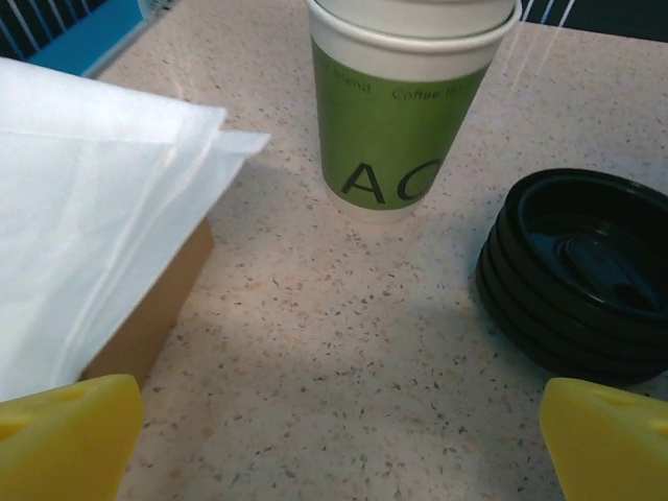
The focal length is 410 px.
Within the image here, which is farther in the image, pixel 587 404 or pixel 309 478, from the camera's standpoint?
pixel 309 478

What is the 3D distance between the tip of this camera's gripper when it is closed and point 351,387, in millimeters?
83

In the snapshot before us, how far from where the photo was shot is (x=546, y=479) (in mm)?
155

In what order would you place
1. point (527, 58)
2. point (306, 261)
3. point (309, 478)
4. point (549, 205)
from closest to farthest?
1. point (309, 478)
2. point (549, 205)
3. point (306, 261)
4. point (527, 58)

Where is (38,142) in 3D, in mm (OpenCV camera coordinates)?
(-127, -46, 173)

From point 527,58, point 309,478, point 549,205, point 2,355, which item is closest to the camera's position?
point 2,355

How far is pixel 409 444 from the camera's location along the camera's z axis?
160 millimetres

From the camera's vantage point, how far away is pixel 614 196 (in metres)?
0.184

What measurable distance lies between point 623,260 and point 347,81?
0.146 m

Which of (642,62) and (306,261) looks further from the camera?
(642,62)

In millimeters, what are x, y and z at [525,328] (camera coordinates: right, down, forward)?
(77, 32, 163)

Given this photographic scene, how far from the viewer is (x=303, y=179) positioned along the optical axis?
0.816 feet

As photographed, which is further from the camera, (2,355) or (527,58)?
(527,58)

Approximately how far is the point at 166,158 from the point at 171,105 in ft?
0.091

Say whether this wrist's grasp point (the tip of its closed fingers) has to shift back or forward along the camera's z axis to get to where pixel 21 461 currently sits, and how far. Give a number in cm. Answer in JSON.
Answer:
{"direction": "back", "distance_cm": 3.2}

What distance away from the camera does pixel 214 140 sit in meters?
0.160

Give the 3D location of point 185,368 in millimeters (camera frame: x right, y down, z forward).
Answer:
(-63, 51, 173)

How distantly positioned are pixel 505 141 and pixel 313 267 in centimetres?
17.4

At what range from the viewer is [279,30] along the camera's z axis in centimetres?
36.7

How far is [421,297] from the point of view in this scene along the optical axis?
0.663ft

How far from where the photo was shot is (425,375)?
178mm

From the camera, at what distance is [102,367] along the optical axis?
0.130 m

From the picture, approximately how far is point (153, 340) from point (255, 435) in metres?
0.056

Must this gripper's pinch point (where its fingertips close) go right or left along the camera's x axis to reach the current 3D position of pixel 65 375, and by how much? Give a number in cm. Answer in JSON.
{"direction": "left", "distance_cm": 7.6}

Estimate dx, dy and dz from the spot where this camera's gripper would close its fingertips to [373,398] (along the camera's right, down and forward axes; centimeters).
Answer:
(1.5, 2.8, 7.7)

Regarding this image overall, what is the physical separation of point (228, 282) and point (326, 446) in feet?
0.292

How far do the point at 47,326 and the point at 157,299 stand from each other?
37mm
